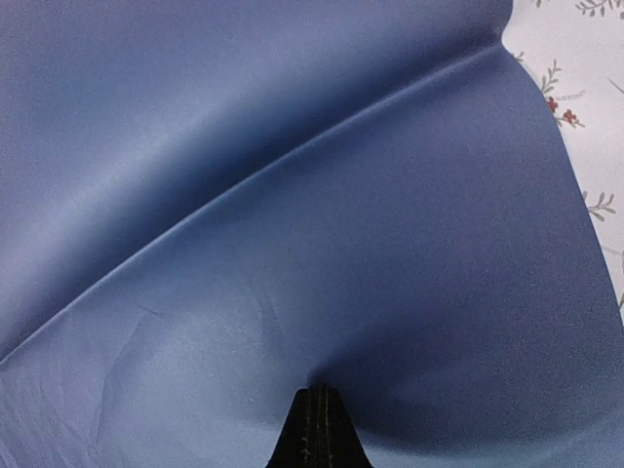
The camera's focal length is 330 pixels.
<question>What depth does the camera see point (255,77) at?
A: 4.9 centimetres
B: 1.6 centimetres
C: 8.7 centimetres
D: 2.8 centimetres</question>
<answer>C</answer>
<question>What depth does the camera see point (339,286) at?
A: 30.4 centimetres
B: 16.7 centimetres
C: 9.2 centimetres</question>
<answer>C</answer>
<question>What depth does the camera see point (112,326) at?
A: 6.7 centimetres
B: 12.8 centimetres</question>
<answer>B</answer>
